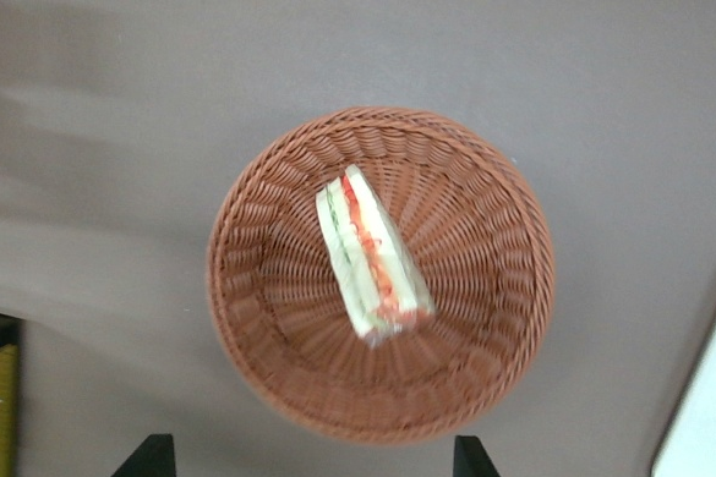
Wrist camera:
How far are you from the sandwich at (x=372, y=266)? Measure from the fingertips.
Estimated at 7.7 inches.

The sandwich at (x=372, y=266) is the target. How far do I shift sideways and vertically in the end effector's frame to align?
Move 1.1 inches to the right and 1.5 inches up.

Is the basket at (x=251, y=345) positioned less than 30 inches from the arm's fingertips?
Yep.

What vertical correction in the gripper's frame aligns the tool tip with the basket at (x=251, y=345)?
For the arm to point straight at the basket at (x=251, y=345), its up/down shift in gripper coordinates is 1.8 inches down.

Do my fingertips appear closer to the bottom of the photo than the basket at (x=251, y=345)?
Yep.

